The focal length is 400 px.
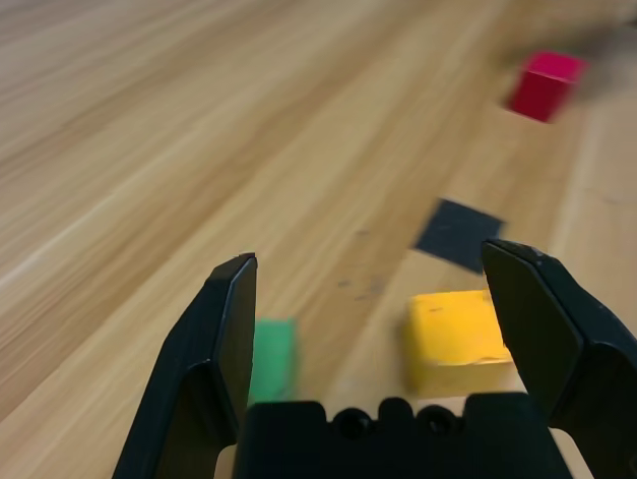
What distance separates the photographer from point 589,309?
0.259 ft

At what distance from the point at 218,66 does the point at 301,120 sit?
13.3 cm

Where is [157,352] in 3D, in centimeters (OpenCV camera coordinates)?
(-9.0, 6.4, 22.4)

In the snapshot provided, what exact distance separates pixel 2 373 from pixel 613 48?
1.961 ft

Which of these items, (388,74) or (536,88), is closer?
(536,88)

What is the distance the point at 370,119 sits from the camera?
1.195 ft

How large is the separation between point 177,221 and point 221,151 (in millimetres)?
82

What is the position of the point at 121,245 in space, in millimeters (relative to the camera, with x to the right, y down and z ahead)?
(-136, 4, 276)

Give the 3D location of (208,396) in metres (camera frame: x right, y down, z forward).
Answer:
(-0.022, 0.031, 0.078)

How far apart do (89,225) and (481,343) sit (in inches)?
10.57

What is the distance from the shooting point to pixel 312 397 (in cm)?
20.7

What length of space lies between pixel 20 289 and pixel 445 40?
18.23 inches

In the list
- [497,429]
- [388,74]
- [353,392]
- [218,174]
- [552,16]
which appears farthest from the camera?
[552,16]

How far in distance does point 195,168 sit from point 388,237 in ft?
0.55

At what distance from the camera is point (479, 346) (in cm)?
18.8

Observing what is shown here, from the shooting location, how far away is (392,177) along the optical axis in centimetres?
31.6

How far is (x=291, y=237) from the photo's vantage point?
0.28m

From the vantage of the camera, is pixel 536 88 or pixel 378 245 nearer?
pixel 378 245

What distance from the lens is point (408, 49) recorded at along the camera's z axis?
44.0cm

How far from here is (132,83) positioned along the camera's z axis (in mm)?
410

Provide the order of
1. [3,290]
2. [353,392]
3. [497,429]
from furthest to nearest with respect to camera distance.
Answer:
1. [3,290]
2. [353,392]
3. [497,429]

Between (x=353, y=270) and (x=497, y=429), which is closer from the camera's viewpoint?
(x=497, y=429)

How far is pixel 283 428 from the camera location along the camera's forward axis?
0.06 metres
